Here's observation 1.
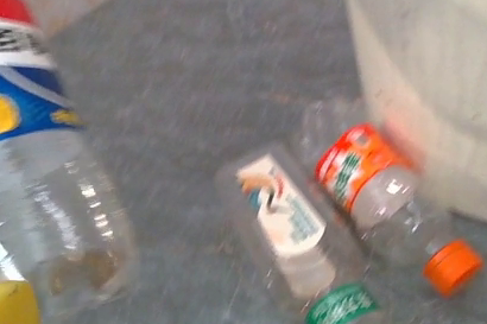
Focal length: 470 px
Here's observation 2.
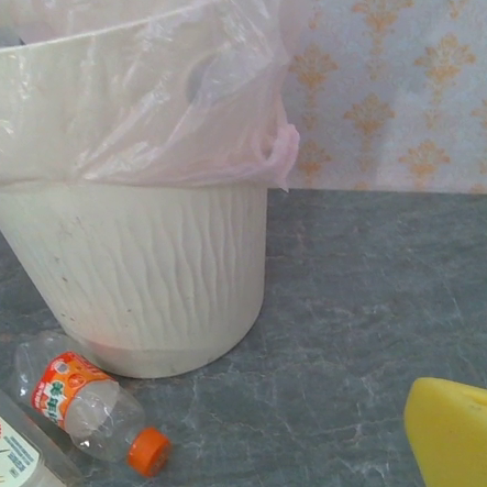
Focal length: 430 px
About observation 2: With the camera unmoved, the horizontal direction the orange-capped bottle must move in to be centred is right.
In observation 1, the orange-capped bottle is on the right.
